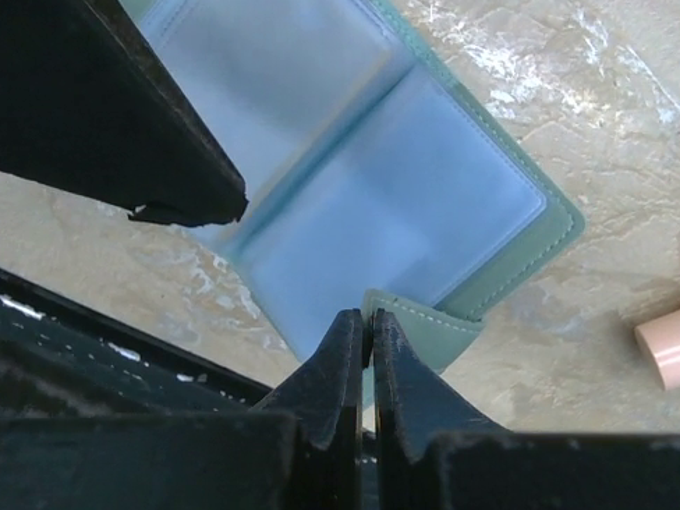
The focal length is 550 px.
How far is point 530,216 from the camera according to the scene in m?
0.143

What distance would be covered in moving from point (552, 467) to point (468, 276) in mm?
121

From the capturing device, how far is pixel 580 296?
202 millimetres

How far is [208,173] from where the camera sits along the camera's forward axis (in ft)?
0.329

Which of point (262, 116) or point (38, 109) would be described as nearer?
point (38, 109)

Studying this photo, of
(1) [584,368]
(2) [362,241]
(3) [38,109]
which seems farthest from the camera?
(1) [584,368]

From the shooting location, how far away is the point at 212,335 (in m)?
0.220

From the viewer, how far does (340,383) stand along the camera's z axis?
3.66 inches

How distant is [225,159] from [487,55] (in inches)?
4.37

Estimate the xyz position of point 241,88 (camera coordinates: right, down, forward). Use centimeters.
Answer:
(-3.0, -5.2, 17.3)

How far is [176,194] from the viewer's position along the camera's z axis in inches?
4.11

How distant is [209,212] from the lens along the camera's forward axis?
0.356 ft

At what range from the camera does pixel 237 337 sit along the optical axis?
22.0 centimetres

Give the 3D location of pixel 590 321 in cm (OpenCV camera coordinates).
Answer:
(9.6, 2.5, 20.5)

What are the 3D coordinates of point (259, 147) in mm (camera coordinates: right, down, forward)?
(-25, -35, 178)

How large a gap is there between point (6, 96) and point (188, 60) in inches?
3.54

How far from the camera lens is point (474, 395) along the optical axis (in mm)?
220

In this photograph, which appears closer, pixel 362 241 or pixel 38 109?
pixel 38 109

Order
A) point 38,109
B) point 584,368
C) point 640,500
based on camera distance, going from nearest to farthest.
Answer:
point 640,500 → point 38,109 → point 584,368

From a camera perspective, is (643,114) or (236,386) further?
(236,386)

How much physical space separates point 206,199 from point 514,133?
120mm

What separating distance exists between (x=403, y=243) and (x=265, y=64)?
0.230ft

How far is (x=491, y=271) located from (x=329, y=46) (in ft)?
0.272
